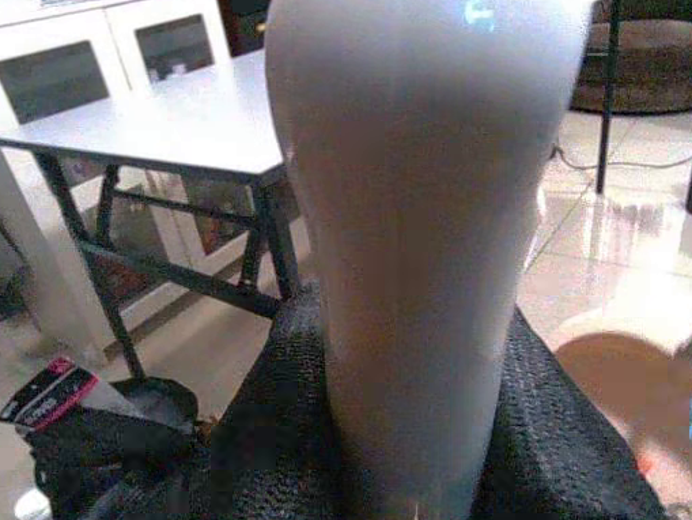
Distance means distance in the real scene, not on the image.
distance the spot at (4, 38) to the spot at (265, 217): 84 centimetres.
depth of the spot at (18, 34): 110 centimetres.
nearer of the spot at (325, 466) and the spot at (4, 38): The spot at (325, 466).
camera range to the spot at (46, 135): 84 centimetres.
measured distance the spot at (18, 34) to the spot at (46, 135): 41 centimetres.
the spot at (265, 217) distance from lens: 61 centimetres.
